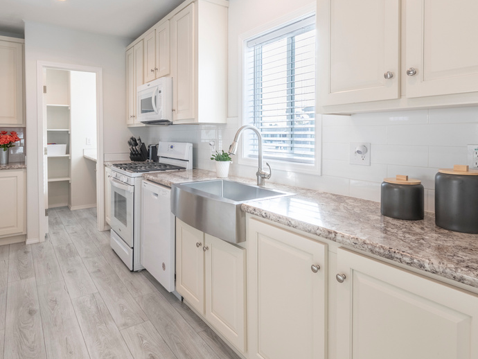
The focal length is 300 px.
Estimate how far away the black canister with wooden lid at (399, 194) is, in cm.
121.8
